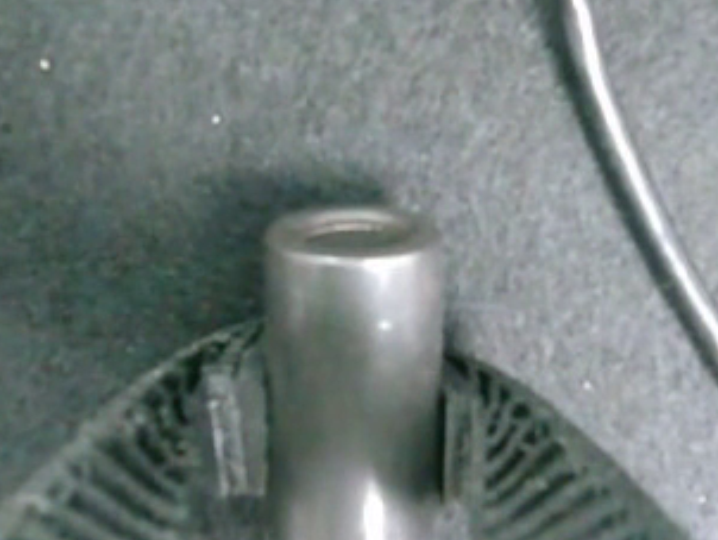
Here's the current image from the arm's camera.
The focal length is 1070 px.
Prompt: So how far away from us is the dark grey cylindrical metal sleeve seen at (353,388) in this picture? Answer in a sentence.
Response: From the viewpoint of this photo, the dark grey cylindrical metal sleeve seen at (353,388) is 11.0 centimeters away.

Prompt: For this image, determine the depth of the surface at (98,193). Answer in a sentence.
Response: The depth at the surface at (98,193) is 12.7 centimeters.

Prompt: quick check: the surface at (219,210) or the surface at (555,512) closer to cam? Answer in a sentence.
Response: Of the surface at (219,210) and the surface at (555,512), nearest the camera position is the surface at (555,512).

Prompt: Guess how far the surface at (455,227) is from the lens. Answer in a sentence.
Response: The camera sees the surface at (455,227) at a depth of 12.5 centimeters.

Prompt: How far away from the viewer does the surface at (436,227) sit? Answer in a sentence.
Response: The surface at (436,227) is at a depth of 12.5 centimeters.

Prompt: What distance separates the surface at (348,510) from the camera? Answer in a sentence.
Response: The camera's distance to the surface at (348,510) comes out to 11.5 centimeters.

